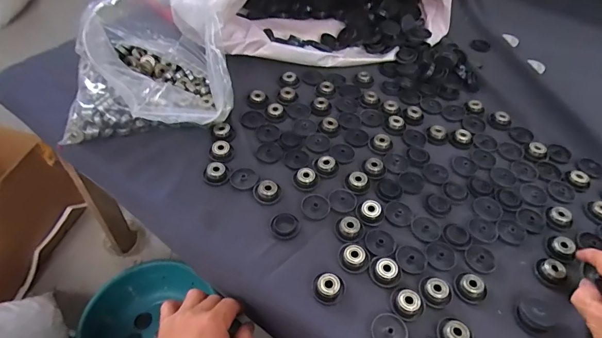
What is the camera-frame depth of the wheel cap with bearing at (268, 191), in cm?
46.4
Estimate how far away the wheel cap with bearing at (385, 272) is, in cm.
40.6
